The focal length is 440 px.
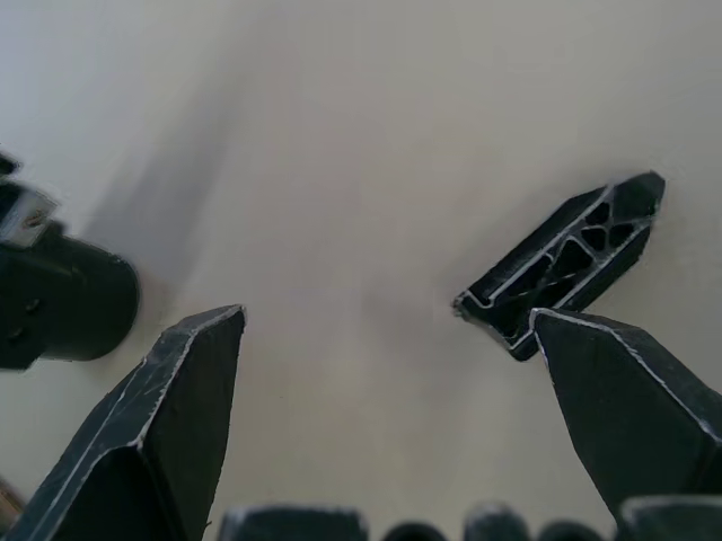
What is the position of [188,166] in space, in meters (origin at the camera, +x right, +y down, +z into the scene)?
(-0.074, -0.045, 0.186)

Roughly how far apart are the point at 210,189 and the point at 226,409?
4.60 inches

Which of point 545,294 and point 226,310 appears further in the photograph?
point 545,294

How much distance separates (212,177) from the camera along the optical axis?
0.595 feet

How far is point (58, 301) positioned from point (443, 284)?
137 millimetres

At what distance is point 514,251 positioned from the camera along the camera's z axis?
0.14m

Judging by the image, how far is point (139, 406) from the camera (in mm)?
61

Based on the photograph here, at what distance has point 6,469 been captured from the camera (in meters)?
0.18

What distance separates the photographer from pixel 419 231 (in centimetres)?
14.8

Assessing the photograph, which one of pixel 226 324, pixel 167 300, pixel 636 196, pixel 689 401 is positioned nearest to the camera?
pixel 689 401

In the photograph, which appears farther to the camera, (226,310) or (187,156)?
(187,156)

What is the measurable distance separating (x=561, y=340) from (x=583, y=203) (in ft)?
0.19

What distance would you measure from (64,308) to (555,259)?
169mm

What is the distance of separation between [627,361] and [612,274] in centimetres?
6.3

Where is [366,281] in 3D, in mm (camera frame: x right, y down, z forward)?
(1, 3, 151)

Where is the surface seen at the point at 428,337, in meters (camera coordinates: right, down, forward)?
(0.020, 0.021, 0.139)

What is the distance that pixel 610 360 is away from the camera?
0.250 ft

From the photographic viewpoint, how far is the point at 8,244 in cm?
13.8

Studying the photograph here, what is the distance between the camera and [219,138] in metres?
0.18

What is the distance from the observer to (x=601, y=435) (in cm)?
7.9

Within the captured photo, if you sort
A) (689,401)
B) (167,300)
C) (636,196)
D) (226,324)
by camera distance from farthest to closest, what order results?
(167,300) > (636,196) > (226,324) > (689,401)

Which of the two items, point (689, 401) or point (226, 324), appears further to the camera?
point (226, 324)

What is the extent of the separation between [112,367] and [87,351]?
1.2 centimetres
